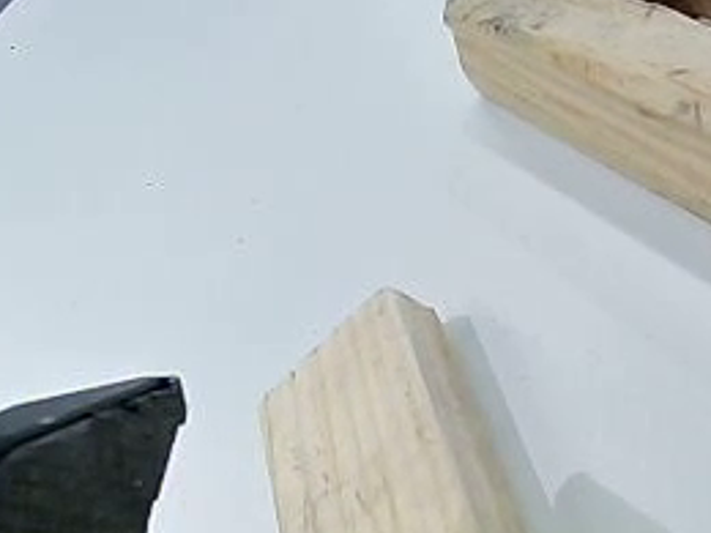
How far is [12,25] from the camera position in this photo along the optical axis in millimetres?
386

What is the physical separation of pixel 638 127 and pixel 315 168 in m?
0.100

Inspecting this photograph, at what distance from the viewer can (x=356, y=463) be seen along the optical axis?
13.7 cm

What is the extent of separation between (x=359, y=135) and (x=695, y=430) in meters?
0.123

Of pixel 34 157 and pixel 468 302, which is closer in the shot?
pixel 468 302

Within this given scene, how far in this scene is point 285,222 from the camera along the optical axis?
21.9 centimetres

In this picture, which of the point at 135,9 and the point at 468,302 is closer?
the point at 468,302

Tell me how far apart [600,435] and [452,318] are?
0.144 feet

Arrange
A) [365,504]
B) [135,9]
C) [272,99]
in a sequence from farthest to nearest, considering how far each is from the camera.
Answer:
1. [135,9]
2. [272,99]
3. [365,504]

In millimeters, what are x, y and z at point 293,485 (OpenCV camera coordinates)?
(-11, 38, 143)

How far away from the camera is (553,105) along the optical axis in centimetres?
17.0

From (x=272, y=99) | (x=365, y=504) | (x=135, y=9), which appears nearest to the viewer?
(x=365, y=504)

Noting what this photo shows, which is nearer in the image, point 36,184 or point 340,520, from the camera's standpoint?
point 340,520

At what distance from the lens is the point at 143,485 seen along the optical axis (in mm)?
92

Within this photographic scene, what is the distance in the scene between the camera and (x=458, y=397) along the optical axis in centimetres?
14.6

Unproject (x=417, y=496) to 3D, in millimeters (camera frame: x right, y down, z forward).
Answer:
(9, 36, 128)

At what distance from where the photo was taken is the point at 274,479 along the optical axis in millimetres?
147

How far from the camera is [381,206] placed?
20.1 cm

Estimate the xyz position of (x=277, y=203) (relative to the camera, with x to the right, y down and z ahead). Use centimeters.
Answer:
(-1.9, -1.6, 22.5)

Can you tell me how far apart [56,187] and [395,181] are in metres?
0.140

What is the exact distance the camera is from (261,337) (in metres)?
0.201

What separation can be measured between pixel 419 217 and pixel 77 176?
14.3cm

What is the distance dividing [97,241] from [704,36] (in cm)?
18.7
